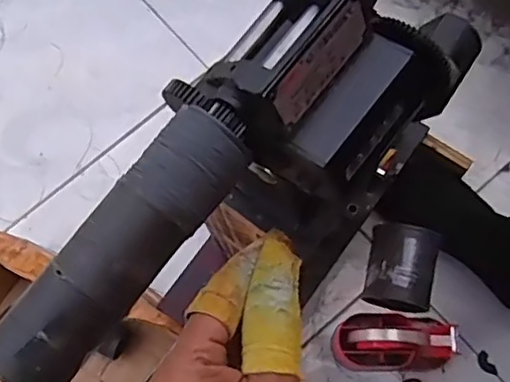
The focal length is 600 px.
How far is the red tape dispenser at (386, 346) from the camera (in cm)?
75.7
